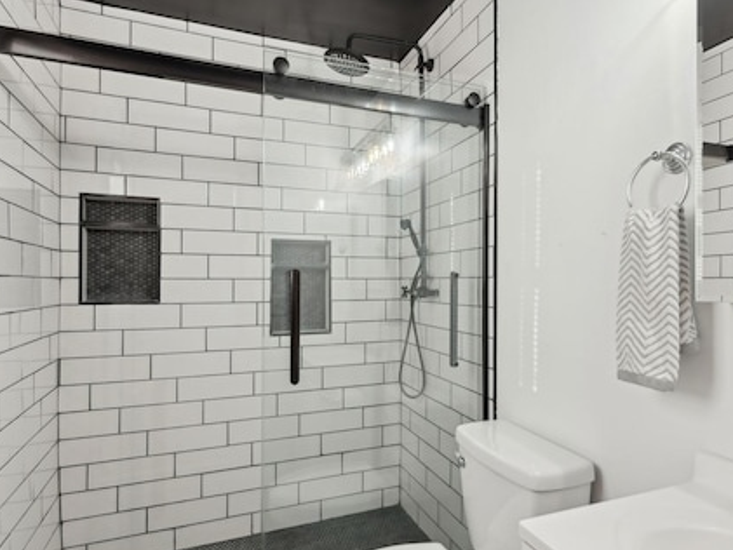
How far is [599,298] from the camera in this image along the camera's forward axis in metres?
1.35

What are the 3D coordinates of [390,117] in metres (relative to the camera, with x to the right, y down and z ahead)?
(0.10, -0.59, 1.86)

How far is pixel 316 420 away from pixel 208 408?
0.88 meters

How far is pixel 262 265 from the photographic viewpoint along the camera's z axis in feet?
8.14

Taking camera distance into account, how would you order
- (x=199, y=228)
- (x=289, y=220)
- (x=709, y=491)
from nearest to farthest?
(x=709, y=491)
(x=289, y=220)
(x=199, y=228)

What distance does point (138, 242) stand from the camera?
2.33 metres

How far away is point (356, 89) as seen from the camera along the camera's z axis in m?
1.79

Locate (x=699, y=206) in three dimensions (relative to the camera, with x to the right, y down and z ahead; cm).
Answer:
(76, -16, 107)

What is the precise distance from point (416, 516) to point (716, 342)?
1.42 m

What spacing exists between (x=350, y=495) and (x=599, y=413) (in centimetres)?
103

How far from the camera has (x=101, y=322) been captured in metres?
2.27

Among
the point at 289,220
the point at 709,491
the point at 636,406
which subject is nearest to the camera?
the point at 709,491

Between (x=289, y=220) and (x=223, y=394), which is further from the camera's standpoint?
(x=223, y=394)

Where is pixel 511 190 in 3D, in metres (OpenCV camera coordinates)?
(0.55, -0.31, 1.80)

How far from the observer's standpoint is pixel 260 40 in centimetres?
259

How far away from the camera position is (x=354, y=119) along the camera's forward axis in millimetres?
1800

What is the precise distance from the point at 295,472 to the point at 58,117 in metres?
1.83

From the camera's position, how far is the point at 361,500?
6.24ft

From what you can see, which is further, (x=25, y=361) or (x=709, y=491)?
(x=25, y=361)

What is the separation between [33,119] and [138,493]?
5.45 feet

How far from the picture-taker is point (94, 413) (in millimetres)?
2247

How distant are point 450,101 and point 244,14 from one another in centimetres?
114

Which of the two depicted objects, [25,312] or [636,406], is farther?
[25,312]
